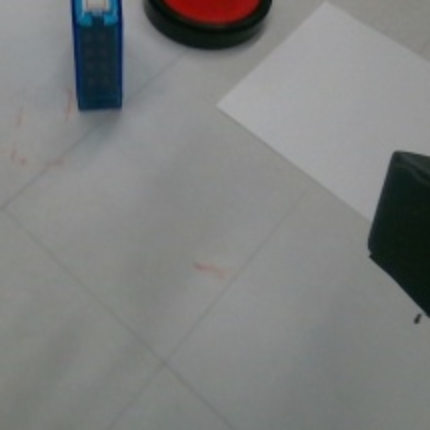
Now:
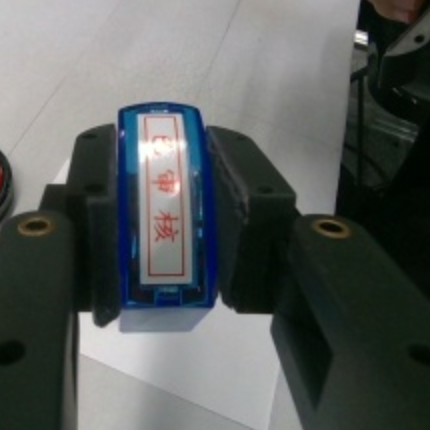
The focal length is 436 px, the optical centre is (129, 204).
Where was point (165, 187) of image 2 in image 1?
out of view
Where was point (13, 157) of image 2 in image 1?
out of view
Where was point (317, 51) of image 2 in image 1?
out of view
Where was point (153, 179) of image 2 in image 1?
out of view
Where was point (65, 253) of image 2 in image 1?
on the gripper
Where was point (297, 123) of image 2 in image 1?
out of view
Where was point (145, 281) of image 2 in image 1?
moved
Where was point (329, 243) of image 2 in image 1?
on the gripper
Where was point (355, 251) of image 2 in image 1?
on the gripper
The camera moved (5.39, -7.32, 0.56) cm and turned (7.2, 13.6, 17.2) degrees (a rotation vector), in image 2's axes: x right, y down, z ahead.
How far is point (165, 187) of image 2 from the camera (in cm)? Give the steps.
In image 1: out of view, so can't triangulate
Depth: about 9.4 cm
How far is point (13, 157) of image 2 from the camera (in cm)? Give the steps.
In image 1: out of view, so can't triangulate
Depth: about 26.5 cm
